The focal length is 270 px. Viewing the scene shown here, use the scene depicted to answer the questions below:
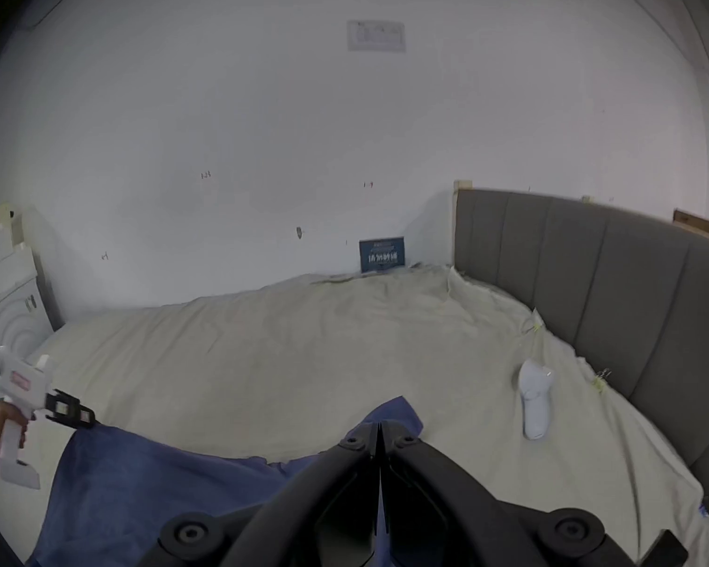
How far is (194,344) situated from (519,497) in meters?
0.740

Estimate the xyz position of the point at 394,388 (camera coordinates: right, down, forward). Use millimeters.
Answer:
(63, 170, 403)

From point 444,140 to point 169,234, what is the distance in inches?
45.80

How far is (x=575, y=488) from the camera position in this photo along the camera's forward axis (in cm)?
17.3

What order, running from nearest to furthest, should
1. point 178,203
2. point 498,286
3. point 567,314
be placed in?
point 567,314
point 498,286
point 178,203

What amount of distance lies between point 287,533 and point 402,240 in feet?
3.446

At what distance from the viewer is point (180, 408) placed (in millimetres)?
393

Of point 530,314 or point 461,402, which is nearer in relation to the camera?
point 461,402

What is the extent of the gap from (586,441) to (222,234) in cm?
118.7

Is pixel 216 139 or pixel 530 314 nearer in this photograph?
pixel 530 314

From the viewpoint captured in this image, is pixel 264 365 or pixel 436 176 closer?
pixel 264 365

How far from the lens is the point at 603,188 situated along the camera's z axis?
3.315 ft

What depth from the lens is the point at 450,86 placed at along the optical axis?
0.838 metres

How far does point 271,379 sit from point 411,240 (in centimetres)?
78.5

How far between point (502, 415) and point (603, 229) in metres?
0.350

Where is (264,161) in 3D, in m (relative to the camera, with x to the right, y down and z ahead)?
(-0.340, -0.452, 0.894)

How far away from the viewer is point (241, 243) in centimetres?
98.2

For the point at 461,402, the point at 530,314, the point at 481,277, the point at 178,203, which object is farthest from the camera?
the point at 178,203

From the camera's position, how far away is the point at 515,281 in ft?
1.891

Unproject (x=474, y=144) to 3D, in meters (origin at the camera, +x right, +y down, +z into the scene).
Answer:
(0.472, -0.586, 0.927)

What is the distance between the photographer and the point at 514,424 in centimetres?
28.8

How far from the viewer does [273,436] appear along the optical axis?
33.7cm

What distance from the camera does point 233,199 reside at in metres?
0.925
